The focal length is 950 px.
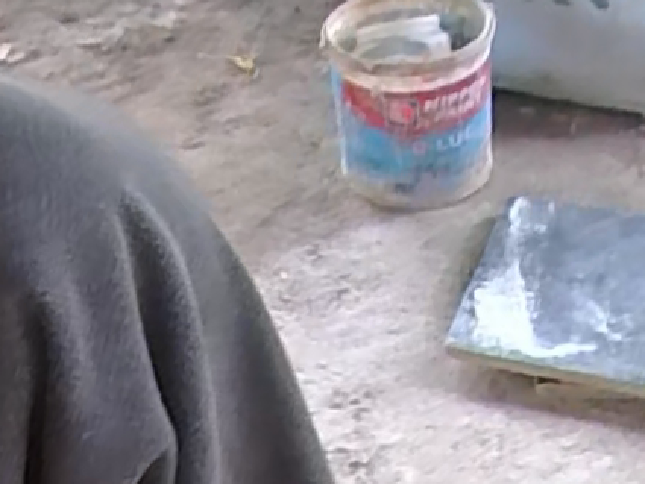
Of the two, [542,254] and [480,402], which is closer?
[480,402]

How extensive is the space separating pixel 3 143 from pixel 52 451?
0.253ft

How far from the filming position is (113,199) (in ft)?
0.785

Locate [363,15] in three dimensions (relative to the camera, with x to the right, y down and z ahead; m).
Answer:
(0.048, -0.267, 1.115)

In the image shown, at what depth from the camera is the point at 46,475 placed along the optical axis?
0.245m

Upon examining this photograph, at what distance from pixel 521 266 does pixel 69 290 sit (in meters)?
0.762

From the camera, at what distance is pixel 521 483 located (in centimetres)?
77.2

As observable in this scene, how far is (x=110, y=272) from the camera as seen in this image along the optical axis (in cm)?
23.8

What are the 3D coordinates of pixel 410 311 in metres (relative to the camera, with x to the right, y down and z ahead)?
(0.089, 0.070, 0.952)

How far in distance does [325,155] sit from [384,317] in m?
0.288

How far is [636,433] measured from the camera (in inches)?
31.70

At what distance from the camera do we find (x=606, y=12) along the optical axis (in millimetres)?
1189

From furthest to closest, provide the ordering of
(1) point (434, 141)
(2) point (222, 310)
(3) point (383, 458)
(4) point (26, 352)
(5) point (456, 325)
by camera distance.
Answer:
(1) point (434, 141)
(5) point (456, 325)
(3) point (383, 458)
(2) point (222, 310)
(4) point (26, 352)

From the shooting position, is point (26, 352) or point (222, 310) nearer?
point (26, 352)

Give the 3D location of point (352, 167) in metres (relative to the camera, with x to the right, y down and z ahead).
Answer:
(0.035, -0.086, 1.093)

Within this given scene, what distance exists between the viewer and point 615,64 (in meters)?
1.176

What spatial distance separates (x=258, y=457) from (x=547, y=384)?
0.556 metres

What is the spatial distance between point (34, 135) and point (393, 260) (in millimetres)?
804

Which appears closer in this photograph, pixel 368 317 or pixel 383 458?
pixel 383 458

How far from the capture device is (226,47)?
4.739 feet

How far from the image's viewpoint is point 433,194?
1.065m

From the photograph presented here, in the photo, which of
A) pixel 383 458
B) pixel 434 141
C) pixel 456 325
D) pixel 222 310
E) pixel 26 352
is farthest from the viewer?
pixel 434 141

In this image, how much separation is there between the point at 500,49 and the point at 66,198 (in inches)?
40.04
